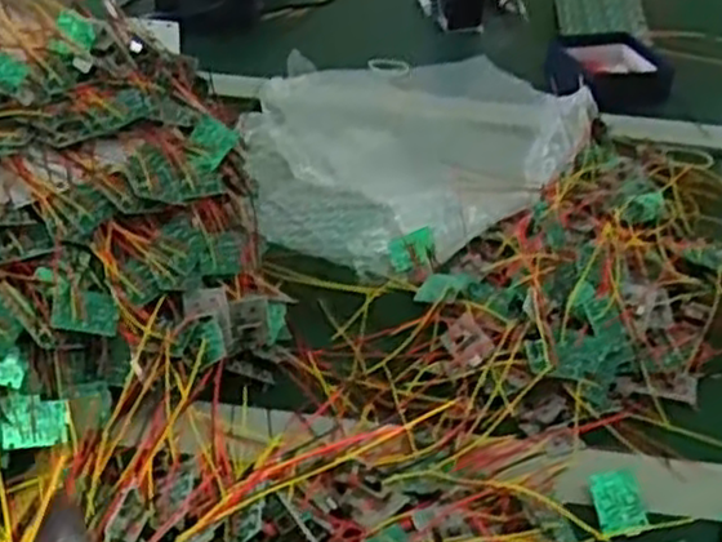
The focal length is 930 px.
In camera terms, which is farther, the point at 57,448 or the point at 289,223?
the point at 289,223

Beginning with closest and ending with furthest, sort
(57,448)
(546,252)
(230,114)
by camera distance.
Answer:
(57,448) < (546,252) < (230,114)

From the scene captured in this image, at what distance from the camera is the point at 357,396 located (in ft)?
1.954

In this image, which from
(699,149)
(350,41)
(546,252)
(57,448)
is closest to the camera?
(57,448)

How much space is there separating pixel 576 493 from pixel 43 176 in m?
0.364

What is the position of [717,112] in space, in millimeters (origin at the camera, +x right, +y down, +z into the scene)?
(384, -170, 1021)

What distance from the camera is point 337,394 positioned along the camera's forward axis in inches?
23.16

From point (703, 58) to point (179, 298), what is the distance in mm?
760

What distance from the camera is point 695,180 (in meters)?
0.848

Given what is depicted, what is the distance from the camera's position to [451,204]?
741 millimetres

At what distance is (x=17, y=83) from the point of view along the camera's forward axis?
0.555m

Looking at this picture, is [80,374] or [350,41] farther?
[350,41]

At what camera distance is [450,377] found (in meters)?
0.604

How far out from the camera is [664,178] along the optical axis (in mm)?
816

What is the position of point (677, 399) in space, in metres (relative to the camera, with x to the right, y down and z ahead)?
(0.205, 0.083, 0.612)

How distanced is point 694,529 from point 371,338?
0.239m

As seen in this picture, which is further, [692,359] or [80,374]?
[692,359]

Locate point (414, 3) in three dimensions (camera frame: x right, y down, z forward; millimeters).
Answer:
(66, -329, 1150)

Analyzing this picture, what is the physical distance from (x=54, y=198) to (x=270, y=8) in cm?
62.6

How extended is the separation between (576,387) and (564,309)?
0.057 metres

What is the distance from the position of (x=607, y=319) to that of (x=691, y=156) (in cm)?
32.4

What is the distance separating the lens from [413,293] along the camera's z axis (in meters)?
0.677

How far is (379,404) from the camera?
23.21 inches
